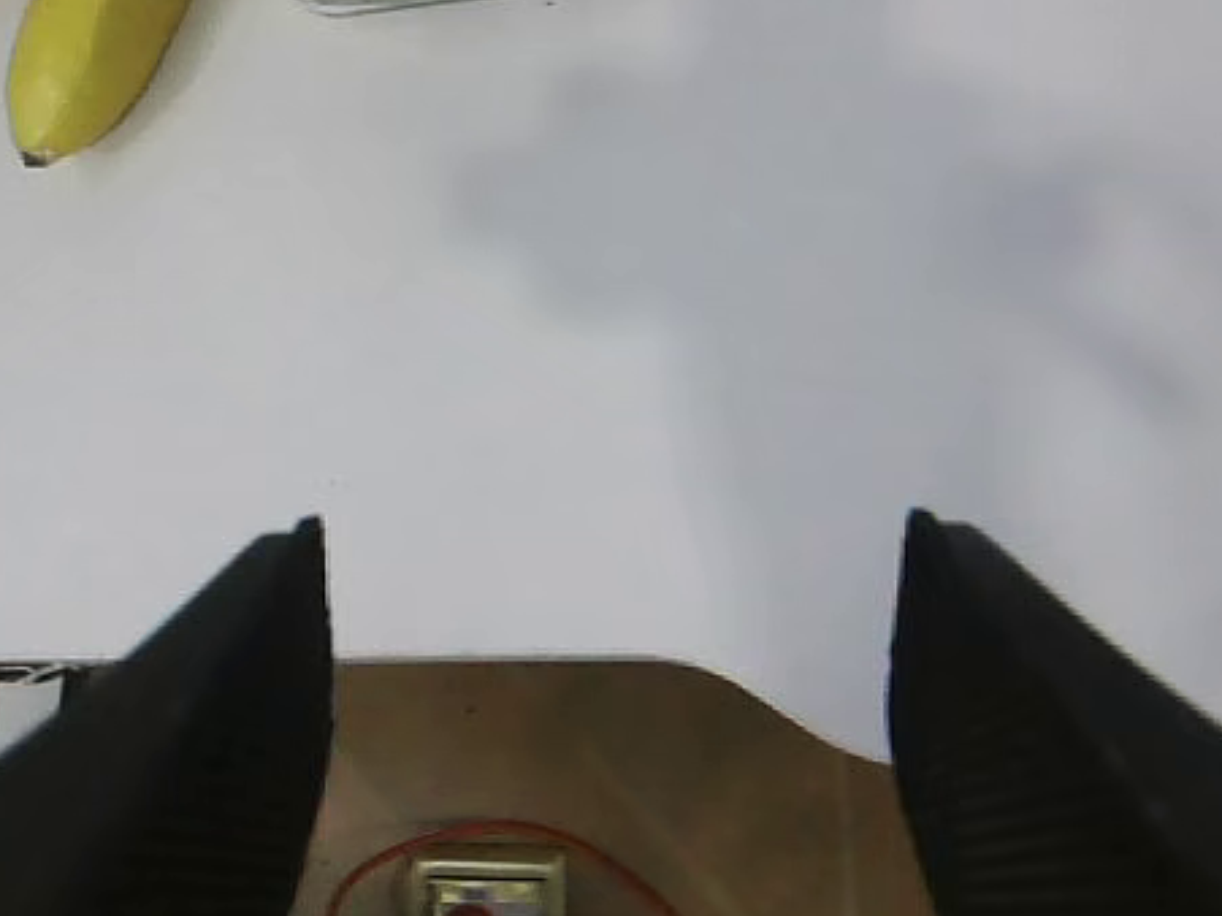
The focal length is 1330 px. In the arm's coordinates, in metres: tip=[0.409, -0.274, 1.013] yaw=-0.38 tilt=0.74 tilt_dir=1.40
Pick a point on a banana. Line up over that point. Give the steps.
Banana: at (104, 17)
Going straight down, the gripper lands at: (763, 691)
Gap right in the picture ~ -0.180 m
Gap up in the picture ~ 0.192 m
Picture right, in the arm's axes = (cos(yaw), sin(yaw)) = (cos(-0.38), sin(-0.38)) = (0.929, -0.371)
Picture up, in the arm's axes = (-sin(yaw), cos(yaw)) = (0.371, 0.929)
Move = gap right * picture right + gap up * picture up = -0.180 * (0.929, -0.371) + 0.192 * (0.371, 0.929) = (-0.096, 0.245) m
Target = tip + move = (0.409, -0.274) + (-0.096, 0.245) = (0.313, -0.029) m
Length of the move = sqrt((-0.096)**2 + 0.245**2) = 0.263 m
Already lined up (within 0.02 m)? 0.263 >= 0.02, so no
